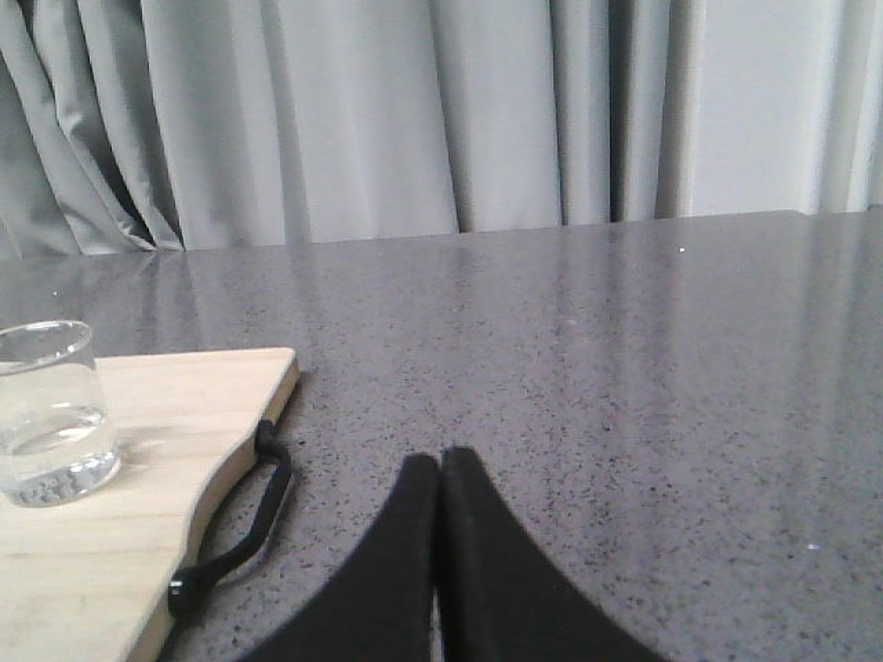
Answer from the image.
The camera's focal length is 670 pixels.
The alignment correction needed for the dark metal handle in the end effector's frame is 3.3 in to the left and 3.6 in down.
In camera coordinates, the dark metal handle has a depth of 8.9 in.
